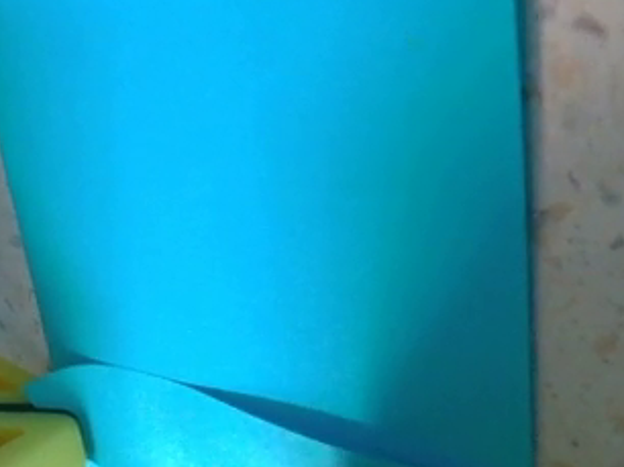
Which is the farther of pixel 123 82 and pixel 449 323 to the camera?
pixel 123 82

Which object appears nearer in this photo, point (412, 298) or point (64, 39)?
point (412, 298)

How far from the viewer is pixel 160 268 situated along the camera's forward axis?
11.8cm

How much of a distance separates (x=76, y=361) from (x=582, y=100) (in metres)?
0.104

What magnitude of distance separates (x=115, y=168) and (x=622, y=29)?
7.7cm

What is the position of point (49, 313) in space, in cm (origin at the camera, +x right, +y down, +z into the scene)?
(-4.7, 1.4, 14.4)

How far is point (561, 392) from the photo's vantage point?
7.8cm

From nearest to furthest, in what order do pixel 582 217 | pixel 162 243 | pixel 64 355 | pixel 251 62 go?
pixel 582 217
pixel 251 62
pixel 162 243
pixel 64 355

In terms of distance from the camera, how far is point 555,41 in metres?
0.070

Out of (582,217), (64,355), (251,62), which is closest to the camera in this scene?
(582,217)

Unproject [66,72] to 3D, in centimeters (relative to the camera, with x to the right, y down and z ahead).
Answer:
(-3.7, -2.5, 12.1)

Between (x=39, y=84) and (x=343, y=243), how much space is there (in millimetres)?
64

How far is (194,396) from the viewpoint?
12.0 centimetres

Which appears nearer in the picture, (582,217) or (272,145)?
(582,217)

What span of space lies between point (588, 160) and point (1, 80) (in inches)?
4.03

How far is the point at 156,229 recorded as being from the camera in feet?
0.382

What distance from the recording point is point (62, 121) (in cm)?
12.6

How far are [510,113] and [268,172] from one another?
0.034 m

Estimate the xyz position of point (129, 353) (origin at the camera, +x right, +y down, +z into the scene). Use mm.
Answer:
(-30, 20, 130)

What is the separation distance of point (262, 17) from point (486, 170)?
33 millimetres

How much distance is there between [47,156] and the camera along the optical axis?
0.131 m

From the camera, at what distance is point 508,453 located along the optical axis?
0.083 meters

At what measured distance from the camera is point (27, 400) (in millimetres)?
140
